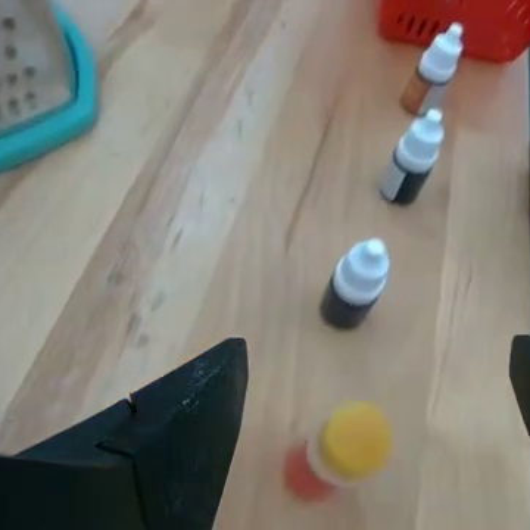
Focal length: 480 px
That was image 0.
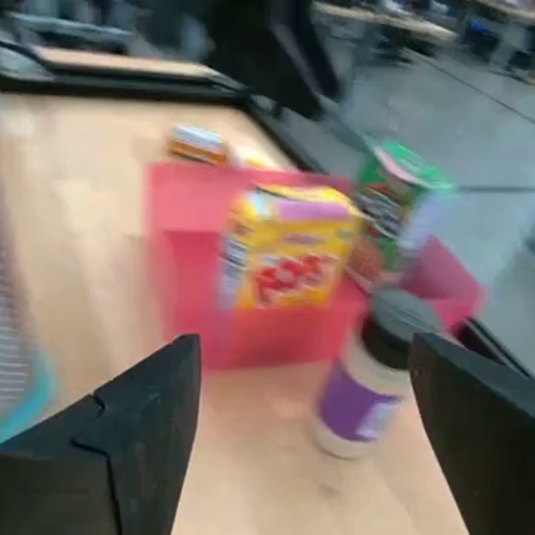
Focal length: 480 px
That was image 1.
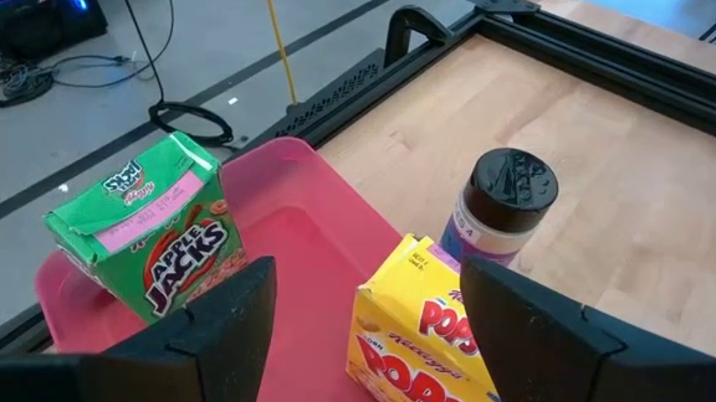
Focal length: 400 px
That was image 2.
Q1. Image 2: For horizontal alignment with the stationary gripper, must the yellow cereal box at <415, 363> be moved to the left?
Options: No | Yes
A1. Yes

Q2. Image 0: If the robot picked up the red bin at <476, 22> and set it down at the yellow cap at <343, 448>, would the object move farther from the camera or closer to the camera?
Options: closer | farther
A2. closer

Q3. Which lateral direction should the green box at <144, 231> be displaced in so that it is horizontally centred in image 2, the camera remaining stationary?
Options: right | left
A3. right

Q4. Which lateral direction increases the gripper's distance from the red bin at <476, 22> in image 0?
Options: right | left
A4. left

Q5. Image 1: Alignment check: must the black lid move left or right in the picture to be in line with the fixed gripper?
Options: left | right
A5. left

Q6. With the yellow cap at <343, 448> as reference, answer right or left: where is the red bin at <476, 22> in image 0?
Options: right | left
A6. right

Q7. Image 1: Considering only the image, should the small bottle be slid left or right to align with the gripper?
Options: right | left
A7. left

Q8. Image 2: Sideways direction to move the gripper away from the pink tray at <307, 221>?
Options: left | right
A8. right

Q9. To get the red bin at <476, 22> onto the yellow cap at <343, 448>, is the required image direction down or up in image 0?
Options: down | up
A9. down

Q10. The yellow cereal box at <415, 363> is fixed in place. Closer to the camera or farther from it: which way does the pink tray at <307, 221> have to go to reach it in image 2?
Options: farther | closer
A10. closer

